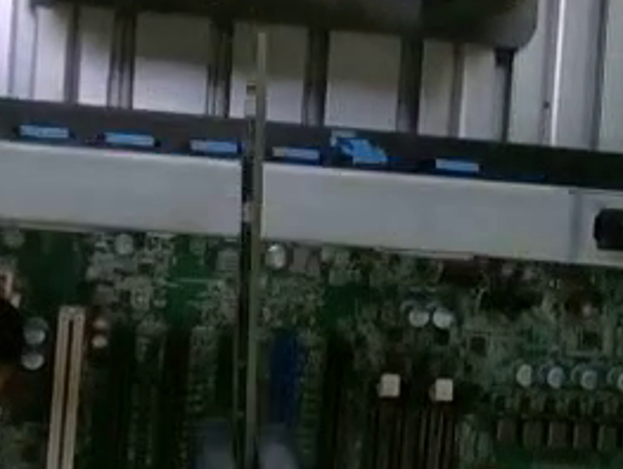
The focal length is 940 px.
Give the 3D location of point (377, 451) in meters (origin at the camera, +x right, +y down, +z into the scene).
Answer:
(0.024, 0.084, 0.376)

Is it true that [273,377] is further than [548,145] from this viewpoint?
No

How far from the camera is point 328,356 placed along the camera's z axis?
1.199 feet

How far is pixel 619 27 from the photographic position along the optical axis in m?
0.413

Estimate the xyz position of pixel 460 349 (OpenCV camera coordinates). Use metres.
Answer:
(0.057, 0.045, 0.383)

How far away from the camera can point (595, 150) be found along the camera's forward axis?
0.415 meters

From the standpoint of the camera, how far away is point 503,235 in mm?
221

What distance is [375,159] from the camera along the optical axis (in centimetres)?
23.9

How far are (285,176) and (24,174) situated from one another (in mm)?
57

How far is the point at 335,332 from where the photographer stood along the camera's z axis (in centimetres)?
37.0

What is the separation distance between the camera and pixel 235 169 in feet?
0.673

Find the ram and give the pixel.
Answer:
(252, 275)

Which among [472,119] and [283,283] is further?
[472,119]

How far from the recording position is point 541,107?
408 millimetres

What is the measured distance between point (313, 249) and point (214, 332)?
0.164ft

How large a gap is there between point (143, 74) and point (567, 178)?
174 mm

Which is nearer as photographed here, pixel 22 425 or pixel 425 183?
pixel 425 183

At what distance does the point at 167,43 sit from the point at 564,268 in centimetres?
18.2
